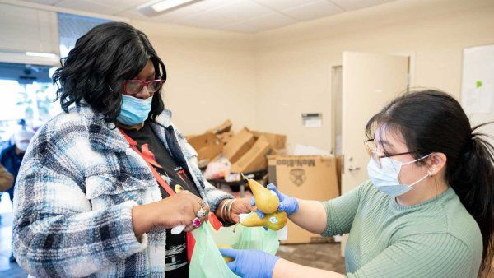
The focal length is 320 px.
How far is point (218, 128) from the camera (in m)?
4.289
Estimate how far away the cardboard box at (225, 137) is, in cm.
416.0
